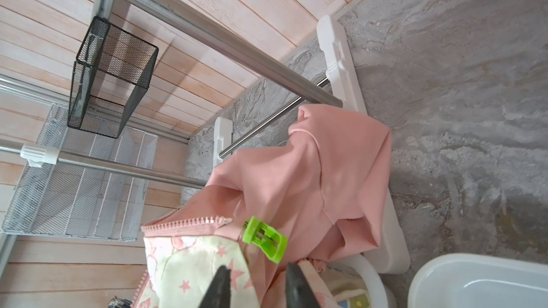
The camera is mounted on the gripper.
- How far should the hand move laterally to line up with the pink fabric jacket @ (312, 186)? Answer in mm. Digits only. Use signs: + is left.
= -37
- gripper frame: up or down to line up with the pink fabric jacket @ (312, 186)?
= down
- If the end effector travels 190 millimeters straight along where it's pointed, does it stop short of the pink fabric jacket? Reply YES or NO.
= NO
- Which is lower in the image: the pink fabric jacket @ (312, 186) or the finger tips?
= the finger tips
